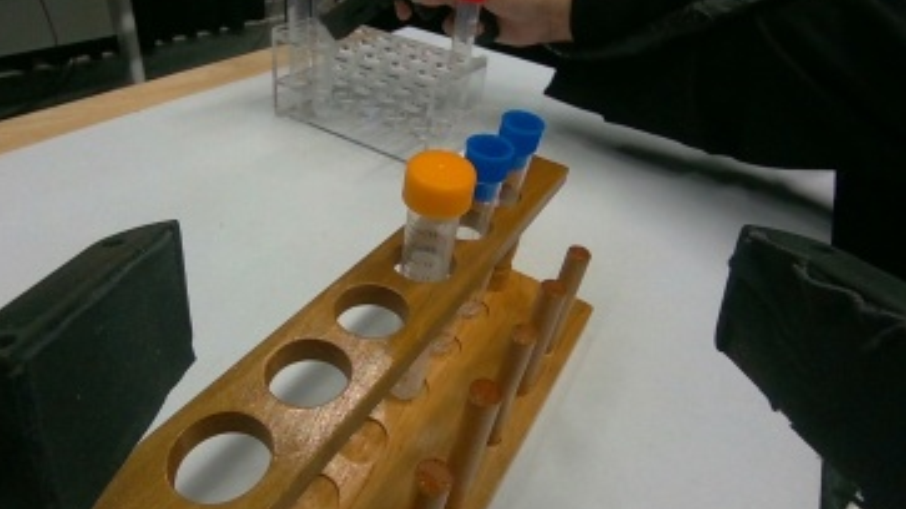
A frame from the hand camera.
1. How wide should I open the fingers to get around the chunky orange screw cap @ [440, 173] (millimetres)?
19 mm
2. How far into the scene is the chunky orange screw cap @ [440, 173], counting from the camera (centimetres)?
15.6 cm
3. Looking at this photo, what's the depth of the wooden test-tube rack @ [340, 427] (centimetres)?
13.2 cm
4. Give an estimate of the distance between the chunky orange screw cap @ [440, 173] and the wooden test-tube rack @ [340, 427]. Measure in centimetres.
7.3 cm
